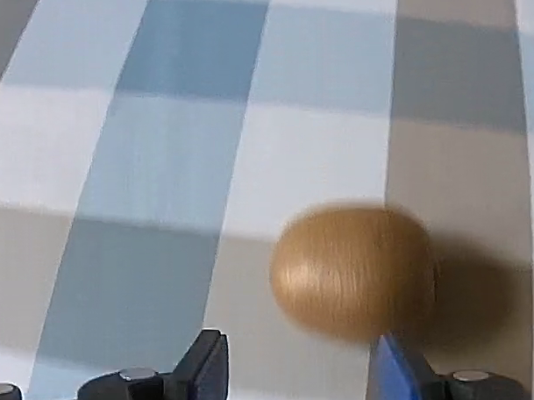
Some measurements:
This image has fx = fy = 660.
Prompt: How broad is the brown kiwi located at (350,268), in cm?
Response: 5.5

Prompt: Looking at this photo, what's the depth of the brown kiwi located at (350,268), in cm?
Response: 21.0

